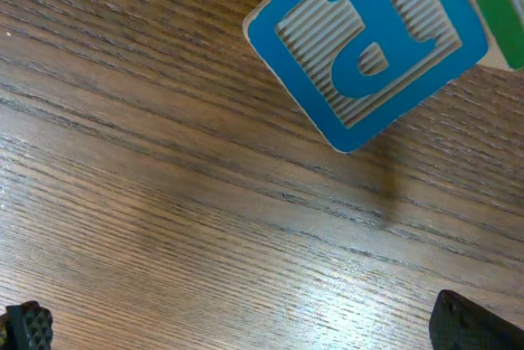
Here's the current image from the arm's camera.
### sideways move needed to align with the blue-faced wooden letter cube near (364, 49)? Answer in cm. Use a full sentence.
With respect to the gripper tips, the lateral displacement of the blue-faced wooden letter cube near (364, 49) is 2.3 cm to the right.

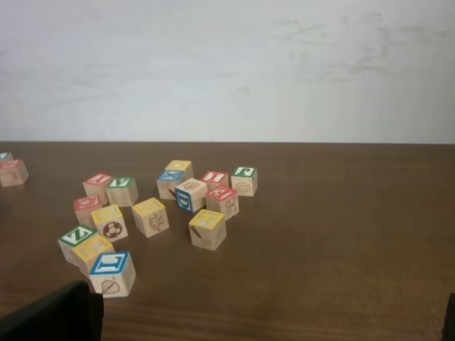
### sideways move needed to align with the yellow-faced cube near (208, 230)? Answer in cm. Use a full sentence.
With respect to the gripper tips, the lateral displacement of the yellow-faced cube near (208, 230) is 5.3 cm to the left.

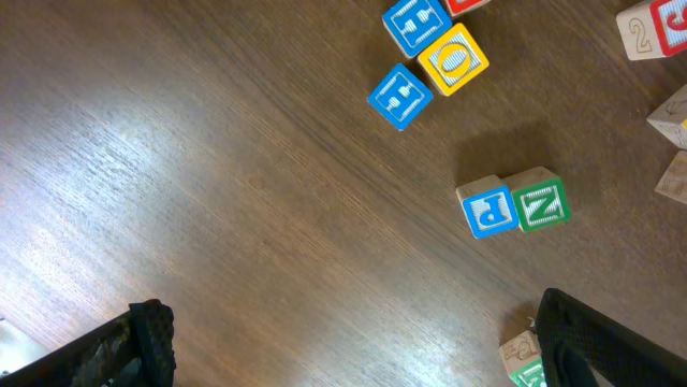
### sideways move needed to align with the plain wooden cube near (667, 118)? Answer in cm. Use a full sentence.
With respect to the gripper tips, the lateral displacement of the plain wooden cube near (667, 118) is 19.5 cm to the right.

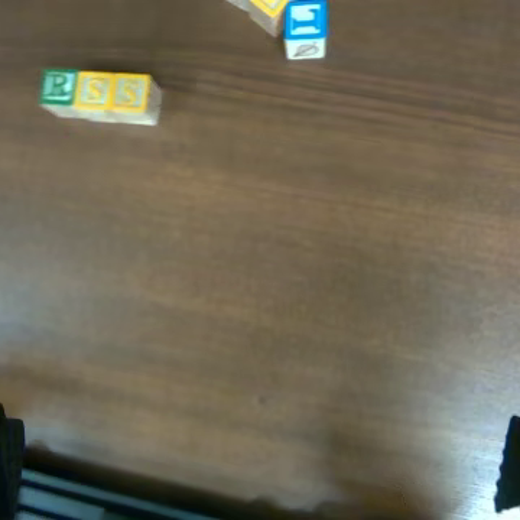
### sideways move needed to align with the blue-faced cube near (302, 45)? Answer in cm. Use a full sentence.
With respect to the gripper tips, the lateral displacement of the blue-faced cube near (302, 45) is 4.7 cm to the right.

